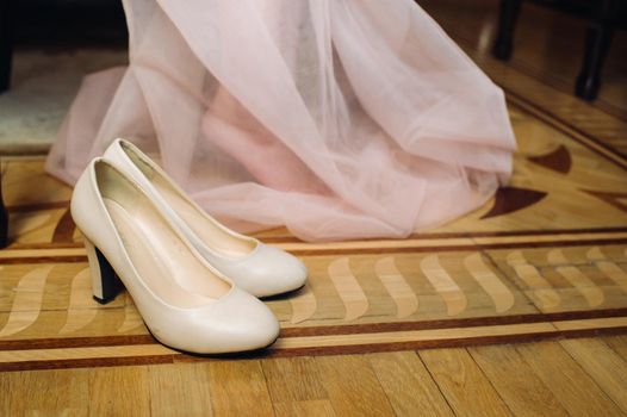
Q: Taking 50 cm as the threshold, is the rounded toe of shoe at pixel 230,327 beyond it from the camera? Write 1 for yes and 0 for no.
A: 1
Q: Camera-to-block heel at pixel 101,275 range (centimetres)?
A: 96.8 cm
Q: The point at 582,248 — depth (centimetres)?
A: 116.2 cm
Q: Determine the distance from the shoe toe at pixel 272,273 to the point at 330,296. Give it in centimetres.
A: 6.9 cm
Q: the depth at the shoe toe at pixel 272,273 (centimetres)?
A: 98.1 cm
Q: Guess how far the shoe insole at pixel 163,256 is from the lens. Give it in centimetres.
A: 95.8 cm
Q: Are the camera and the point at 330,296 less than 200 cm apart? Write 1 for yes and 0 for no.
A: 1
